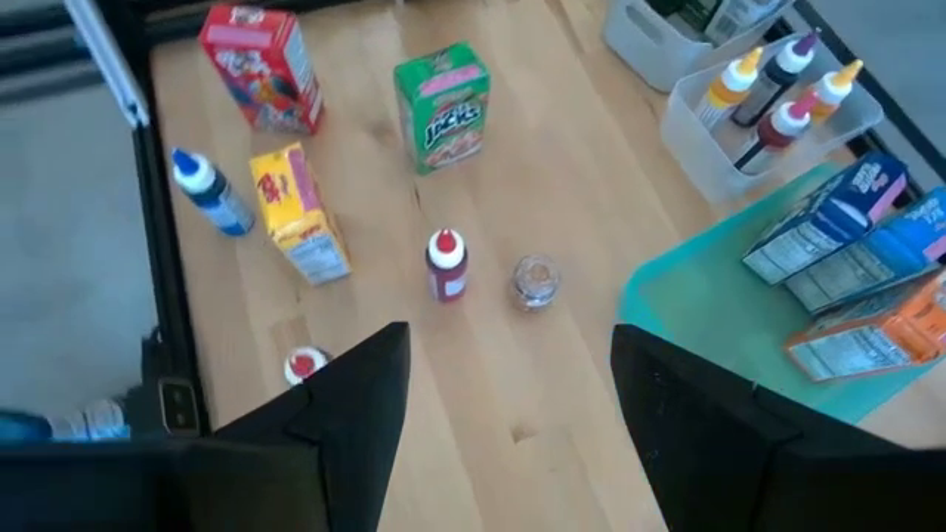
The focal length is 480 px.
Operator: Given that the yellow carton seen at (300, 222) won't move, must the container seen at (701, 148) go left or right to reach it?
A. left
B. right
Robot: A. left
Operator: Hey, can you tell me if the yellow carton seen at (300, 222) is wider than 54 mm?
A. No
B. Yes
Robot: A. No
